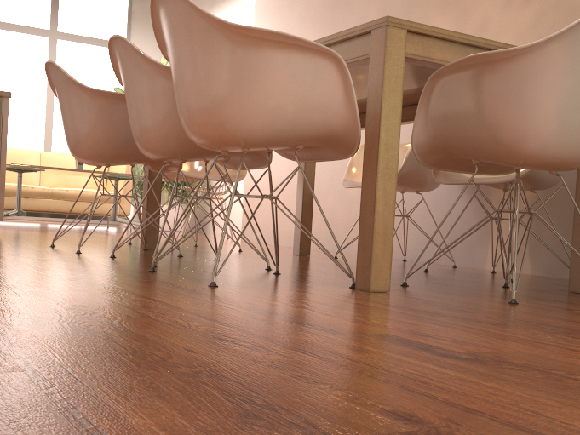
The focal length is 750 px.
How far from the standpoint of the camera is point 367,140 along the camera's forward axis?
227 centimetres

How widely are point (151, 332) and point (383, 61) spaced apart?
1304 millimetres

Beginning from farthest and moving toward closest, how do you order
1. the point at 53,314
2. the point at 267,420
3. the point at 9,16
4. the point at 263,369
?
the point at 9,16
the point at 53,314
the point at 263,369
the point at 267,420

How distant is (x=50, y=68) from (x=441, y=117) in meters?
1.93

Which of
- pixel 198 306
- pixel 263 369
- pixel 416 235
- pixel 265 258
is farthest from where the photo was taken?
pixel 416 235

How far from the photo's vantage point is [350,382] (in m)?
0.91

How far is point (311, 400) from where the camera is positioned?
2.64 ft

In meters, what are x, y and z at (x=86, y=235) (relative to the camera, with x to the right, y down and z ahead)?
(-1.56, 0.14, 5.73)

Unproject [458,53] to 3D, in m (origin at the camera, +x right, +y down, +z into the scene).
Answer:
(0.53, -0.51, 2.38)

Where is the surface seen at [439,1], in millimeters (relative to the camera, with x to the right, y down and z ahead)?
(909, -1318, 4663)

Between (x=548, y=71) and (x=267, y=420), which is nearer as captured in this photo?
(x=267, y=420)

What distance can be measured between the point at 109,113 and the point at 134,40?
7.40 meters

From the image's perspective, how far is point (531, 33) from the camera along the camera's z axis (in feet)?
13.1

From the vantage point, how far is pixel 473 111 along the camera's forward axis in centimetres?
232

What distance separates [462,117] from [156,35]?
39.6 inches

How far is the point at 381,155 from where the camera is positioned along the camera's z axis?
7.30ft

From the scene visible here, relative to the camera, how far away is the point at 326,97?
2243mm

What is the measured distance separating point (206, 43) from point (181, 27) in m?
0.11

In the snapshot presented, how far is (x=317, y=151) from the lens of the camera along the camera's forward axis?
251cm

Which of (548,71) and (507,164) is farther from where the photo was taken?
(507,164)

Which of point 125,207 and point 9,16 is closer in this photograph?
point 125,207

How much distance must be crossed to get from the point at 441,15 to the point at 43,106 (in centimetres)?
658

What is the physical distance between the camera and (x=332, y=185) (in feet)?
18.3
